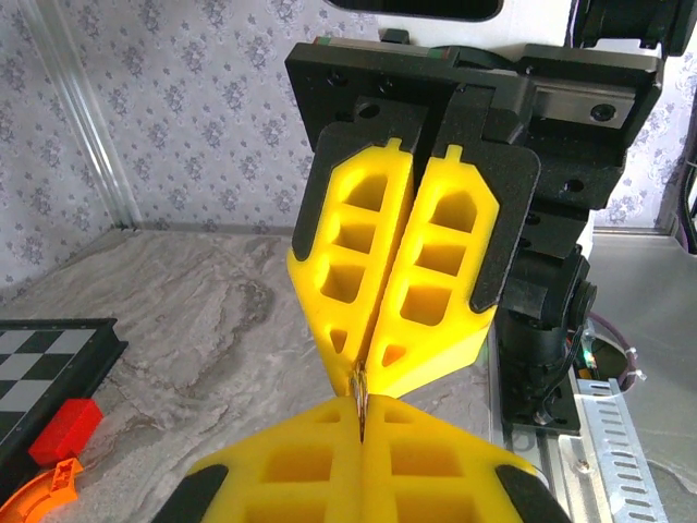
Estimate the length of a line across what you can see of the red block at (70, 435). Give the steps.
Real span ≈ 4.0 cm
Opposite edges: (51, 421), (84, 446)
Span in the image = √((84 - 51)² + (446 - 421)²) = 41 px
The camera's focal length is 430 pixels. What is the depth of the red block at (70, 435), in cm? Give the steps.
Distance from the camera = focal length · real span / span in the image = 430 · 4.0 / 41 = 42.0 cm
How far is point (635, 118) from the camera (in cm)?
11.2
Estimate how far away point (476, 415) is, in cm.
42.2
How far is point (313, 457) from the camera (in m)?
0.072
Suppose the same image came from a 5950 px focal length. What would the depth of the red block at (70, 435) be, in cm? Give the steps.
Distance from the camera = focal length · real span / span in the image = 5950 · 4.0 / 41 = 580.5 cm
